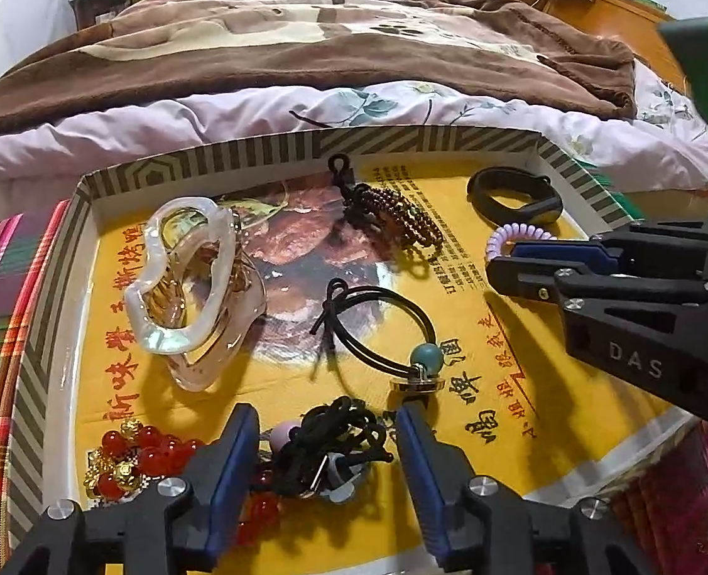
(1) Estimate depth: the surface at (332,380). (in millimetres)
Solution: 149
(2) For this image, determine the depth of the surface at (430,336). (in millimetres)
Solution: 164
(3) Camera-to-surface at (606,111) range (millimetres)?
Solution: 637
(4) I want to know how far the surface at (365,512) is from the camera. (in millimetres)
Solution: 117
(5) So how far away from us is the surface at (167,122) in this picture (millimetres)?
Solution: 430
(6) How far back from the lens is the surface at (56,466) (millimetres)?
Solution: 104
(7) please estimate depth for the surface at (580,516)
(in millimetres)
Solution: 62
